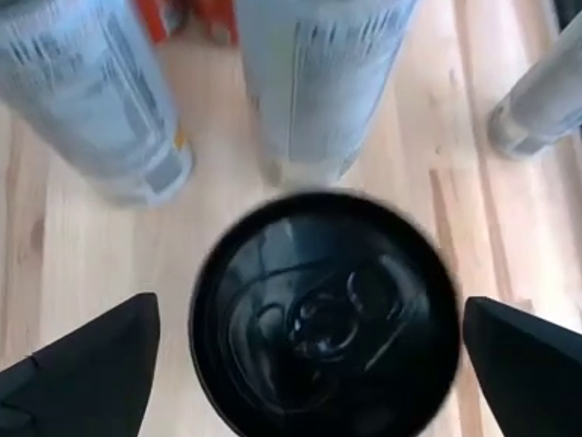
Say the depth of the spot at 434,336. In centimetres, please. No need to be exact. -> 10 centimetres
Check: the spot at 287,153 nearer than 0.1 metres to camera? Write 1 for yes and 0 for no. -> 0
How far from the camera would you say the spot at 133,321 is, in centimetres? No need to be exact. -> 9 centimetres
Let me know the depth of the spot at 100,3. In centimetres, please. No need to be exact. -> 13 centimetres
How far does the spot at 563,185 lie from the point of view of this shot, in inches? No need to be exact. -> 17 inches
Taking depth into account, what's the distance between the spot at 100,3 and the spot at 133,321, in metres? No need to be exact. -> 0.09 metres
